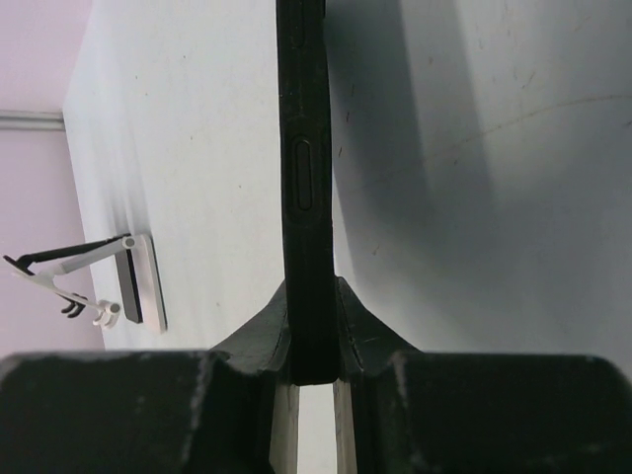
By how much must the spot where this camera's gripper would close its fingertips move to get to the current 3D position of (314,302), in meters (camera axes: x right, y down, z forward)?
(0.000, -0.002, -0.056)

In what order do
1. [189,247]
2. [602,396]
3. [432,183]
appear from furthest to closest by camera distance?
[189,247], [432,183], [602,396]

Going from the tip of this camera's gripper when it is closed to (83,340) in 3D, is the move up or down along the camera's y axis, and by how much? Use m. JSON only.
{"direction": "down", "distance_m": 0.186}

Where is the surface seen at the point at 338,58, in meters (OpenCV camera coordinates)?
(0.008, -0.079, 0.166)

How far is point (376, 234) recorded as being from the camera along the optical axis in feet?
0.539

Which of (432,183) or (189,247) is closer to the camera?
(432,183)

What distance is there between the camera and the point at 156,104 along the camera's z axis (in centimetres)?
34.6

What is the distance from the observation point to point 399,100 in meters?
0.146

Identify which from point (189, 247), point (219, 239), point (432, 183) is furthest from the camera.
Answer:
point (189, 247)

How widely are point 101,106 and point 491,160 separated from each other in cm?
53.6

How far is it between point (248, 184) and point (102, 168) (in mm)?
417

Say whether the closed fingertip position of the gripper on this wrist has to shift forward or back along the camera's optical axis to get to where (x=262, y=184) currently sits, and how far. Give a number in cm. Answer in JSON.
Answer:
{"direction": "forward", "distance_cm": 7.9}

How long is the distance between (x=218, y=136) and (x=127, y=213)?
274mm

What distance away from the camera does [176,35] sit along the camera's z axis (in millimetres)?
293

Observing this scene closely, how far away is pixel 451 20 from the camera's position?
0.412ft

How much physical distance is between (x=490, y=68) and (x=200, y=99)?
0.703ft

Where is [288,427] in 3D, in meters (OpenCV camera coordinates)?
(-0.007, 0.042, 0.086)

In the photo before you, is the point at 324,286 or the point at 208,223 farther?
the point at 208,223

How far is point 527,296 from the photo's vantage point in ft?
0.392

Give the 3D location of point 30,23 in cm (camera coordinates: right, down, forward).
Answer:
(-35.9, -26.8, 47.3)

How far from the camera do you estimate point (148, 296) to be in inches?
17.09

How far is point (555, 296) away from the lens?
113 millimetres

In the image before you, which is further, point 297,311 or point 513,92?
point 513,92

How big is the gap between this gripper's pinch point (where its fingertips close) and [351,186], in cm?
4.9

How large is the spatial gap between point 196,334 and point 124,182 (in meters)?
0.233

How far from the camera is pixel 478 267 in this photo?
131 mm

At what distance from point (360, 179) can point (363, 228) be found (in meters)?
0.021
